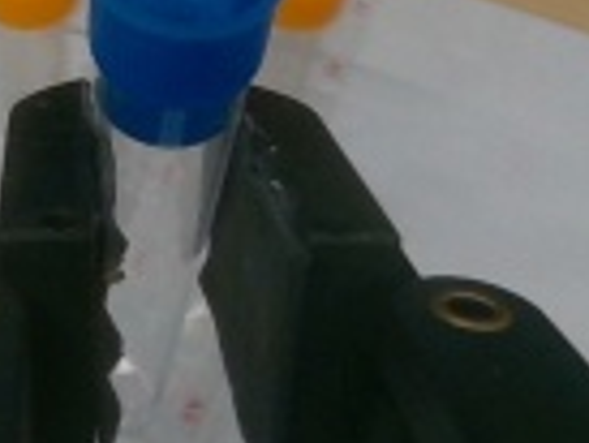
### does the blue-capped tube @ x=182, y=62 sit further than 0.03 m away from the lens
yes

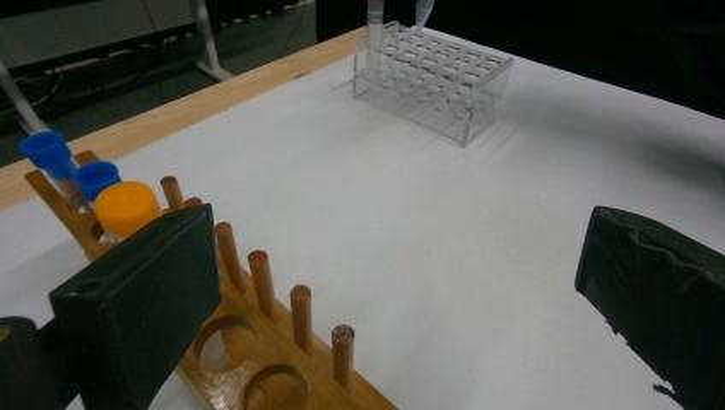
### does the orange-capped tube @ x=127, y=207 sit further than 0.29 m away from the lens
no

